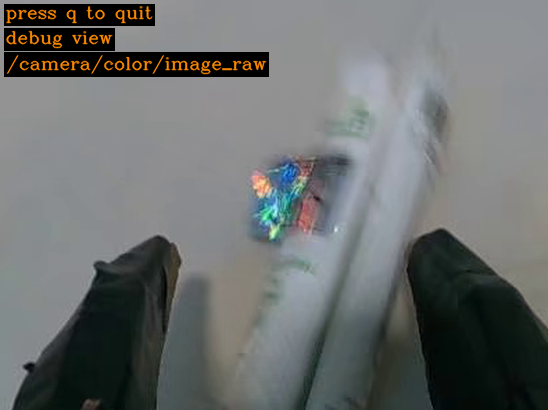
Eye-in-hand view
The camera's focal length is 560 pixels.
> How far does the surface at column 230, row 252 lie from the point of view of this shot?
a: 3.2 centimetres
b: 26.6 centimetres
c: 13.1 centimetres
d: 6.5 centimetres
c
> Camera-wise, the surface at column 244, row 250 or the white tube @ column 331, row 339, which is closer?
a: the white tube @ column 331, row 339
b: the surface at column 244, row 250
a
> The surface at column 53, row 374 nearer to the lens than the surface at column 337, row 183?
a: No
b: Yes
b
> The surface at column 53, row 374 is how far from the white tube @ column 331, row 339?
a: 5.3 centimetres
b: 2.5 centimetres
a
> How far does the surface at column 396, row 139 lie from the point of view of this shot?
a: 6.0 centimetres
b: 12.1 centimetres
b
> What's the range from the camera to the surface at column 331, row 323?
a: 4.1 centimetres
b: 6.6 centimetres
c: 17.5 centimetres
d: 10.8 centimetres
d
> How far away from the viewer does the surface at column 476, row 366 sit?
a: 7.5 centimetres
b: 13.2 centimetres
a
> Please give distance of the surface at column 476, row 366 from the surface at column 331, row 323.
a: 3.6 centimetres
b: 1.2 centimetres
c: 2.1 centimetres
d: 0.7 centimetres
a
